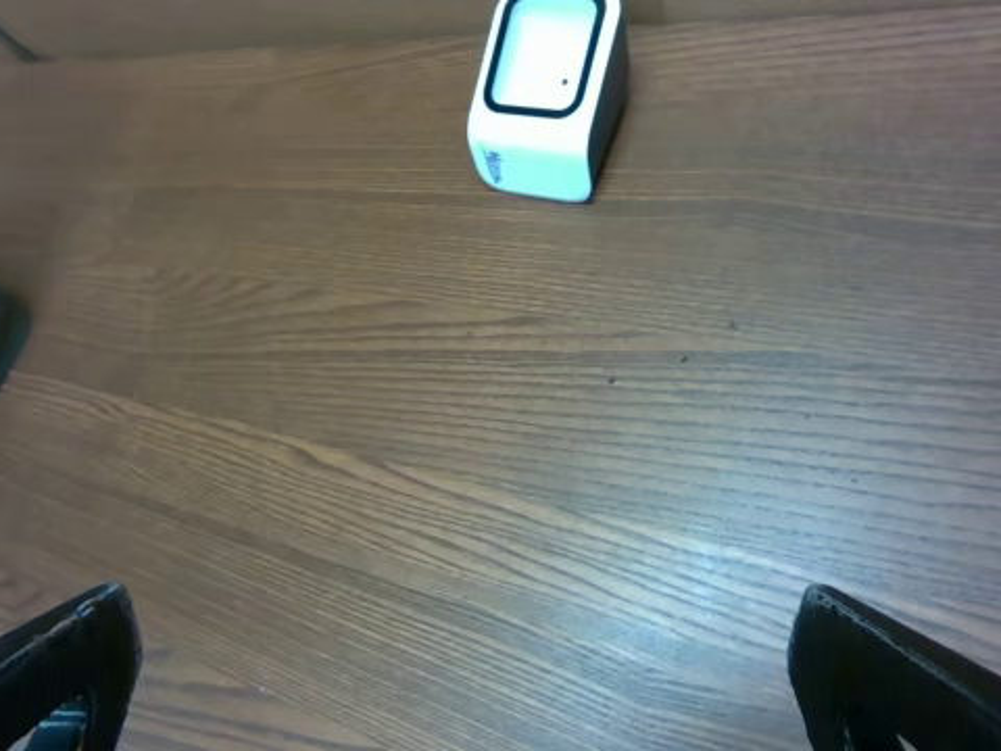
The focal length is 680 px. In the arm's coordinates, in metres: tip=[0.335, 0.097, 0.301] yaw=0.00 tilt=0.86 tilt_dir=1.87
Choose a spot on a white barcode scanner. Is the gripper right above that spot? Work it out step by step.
White barcode scanner: pixel (553, 82)
Where the gripper would land: (648, 638)
Gap right in the image: about -0.022 m
Gap up in the image: about 0.337 m
Image right, in the arm's axes = (cos(yaw), sin(yaw)) = (cos(0.00), sin(0.00)) = (1.000, 0.000)
Image up, in the arm's axes = (-sin(yaw), cos(yaw)) = (0.000, 1.000)
Move = gap right * image right + gap up * image up = -0.022 * (1.000, 0.000) + 0.337 * (0.000, 1.000) = (-0.022, 0.337) m
New position = tip + move = (0.335, 0.097) + (-0.022, 0.337) = (0.313, 0.434) m
Distance to move = sqrt((-0.022)^2 + 0.337^2) = 0.338 m
Lined up (within 0.02 m)? 0.338 >= 0.02, so no
